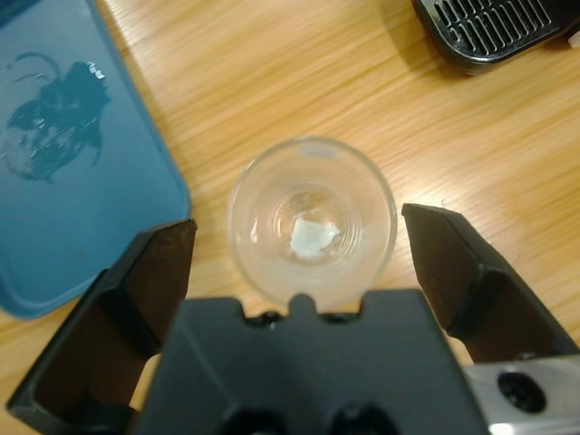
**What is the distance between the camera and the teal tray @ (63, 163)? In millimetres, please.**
Close to 199 millimetres.

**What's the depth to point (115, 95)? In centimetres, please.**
Close to 19.6 centimetres.

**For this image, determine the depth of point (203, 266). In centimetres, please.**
Roughly 19.8 centimetres.

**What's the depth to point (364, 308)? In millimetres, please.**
Somewhere near 53 millimetres.

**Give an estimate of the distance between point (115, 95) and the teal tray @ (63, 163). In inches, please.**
Estimated: 2.5 inches.

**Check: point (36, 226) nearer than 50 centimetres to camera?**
yes

